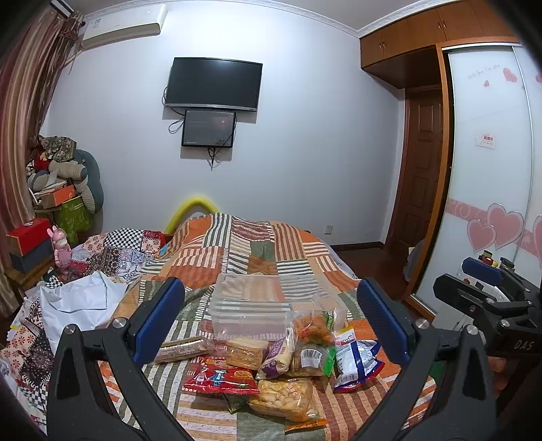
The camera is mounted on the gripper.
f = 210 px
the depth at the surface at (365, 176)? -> 2.046 m
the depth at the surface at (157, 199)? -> 1.521 m
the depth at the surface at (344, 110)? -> 1.742 m
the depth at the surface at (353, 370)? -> 0.228 m
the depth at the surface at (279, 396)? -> 0.187 m
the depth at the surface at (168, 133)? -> 1.393 m
